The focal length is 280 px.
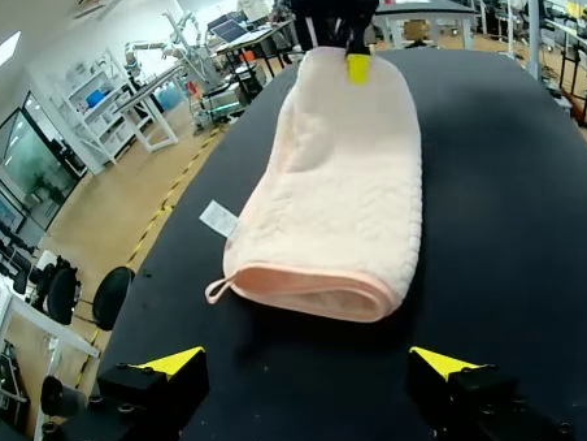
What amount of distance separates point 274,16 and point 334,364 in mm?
3389

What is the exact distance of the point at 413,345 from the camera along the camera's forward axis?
7.39 inches

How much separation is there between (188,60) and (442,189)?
2745 millimetres

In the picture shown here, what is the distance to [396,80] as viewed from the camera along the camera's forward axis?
1.034 ft

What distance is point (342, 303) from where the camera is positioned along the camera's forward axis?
0.209 metres

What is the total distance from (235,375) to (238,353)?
2.2cm

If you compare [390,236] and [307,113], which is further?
[307,113]

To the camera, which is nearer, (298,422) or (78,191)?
(298,422)

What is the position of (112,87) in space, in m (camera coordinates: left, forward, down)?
(2.725, 3.147, -2.078)

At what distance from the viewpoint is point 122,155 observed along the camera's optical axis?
3440mm

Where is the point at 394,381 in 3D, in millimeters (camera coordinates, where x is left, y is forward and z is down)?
(-77, 174, 122)

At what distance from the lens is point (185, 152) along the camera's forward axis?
8.087ft

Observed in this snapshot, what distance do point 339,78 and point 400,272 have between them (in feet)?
0.852

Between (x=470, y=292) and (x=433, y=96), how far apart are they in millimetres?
371

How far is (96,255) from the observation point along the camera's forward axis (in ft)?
6.543

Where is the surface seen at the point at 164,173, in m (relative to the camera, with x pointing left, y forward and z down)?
(1.209, 2.363, -0.460)

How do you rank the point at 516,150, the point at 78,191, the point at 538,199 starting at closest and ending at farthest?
the point at 538,199
the point at 516,150
the point at 78,191

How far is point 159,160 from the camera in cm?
262.4

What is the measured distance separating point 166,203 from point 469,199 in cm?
209.7

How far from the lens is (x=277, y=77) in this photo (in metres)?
0.718

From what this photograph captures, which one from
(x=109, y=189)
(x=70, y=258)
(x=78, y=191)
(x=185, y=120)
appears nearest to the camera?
(x=70, y=258)

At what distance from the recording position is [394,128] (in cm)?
31.2

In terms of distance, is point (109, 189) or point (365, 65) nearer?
point (365, 65)
